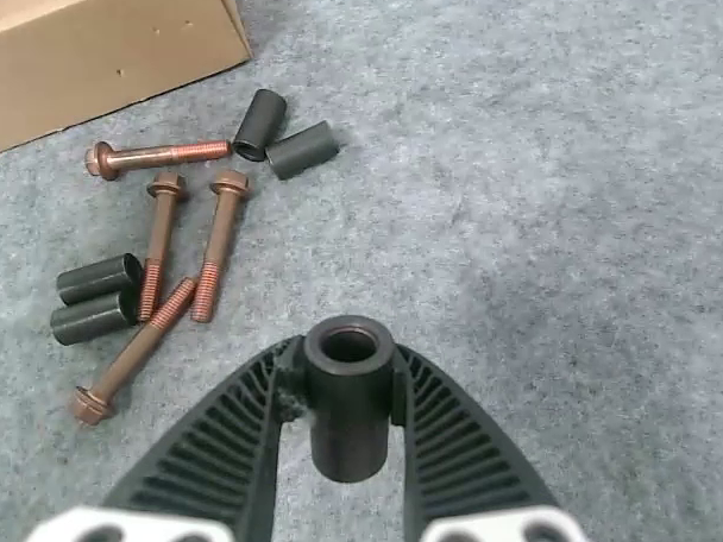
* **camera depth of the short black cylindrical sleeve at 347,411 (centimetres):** 11.9
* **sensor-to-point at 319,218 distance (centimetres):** 26.5
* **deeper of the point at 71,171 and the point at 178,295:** point at 71,171
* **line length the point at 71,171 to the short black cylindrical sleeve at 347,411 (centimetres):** 25.7
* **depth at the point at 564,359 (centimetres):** 22.0
